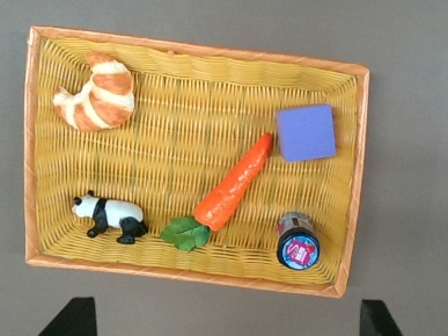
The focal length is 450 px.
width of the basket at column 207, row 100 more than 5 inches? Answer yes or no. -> Yes.
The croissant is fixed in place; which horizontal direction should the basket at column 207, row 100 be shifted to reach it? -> Left.
